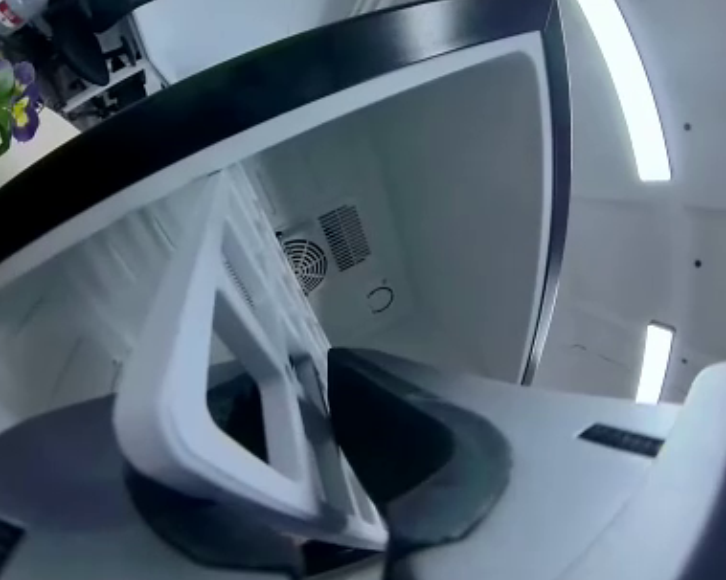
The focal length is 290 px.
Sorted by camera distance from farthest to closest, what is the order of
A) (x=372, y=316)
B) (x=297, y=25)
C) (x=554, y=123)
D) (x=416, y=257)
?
(x=297, y=25) > (x=372, y=316) > (x=416, y=257) > (x=554, y=123)

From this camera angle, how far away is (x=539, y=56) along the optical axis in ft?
0.327

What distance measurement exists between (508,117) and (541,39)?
0.146ft

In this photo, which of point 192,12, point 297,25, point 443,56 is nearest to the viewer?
point 443,56

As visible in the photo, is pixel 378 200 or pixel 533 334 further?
pixel 378 200

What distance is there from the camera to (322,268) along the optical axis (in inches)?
14.06

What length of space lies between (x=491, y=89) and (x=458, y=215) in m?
0.120

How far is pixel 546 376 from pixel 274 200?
4.718 m

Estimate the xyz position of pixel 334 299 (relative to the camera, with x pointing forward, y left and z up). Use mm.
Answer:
(397, 39, -14)

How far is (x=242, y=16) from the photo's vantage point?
5.684 ft

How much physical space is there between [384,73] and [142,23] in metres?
2.683

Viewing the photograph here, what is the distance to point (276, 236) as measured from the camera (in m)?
0.306

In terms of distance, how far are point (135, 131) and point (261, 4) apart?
3153 mm

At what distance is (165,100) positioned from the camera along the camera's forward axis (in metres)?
0.057

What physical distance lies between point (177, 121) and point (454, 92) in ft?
0.537

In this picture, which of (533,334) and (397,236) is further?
(397,236)

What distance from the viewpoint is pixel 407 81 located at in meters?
0.084

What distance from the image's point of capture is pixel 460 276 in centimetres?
29.7

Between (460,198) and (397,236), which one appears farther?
(397,236)

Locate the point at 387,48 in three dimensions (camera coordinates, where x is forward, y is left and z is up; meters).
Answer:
(0.074, -0.012, 0.078)

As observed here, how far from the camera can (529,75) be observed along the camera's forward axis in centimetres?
10.8

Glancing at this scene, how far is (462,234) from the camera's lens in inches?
9.90

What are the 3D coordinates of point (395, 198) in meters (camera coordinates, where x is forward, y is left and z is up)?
(0.334, -0.041, 0.108)
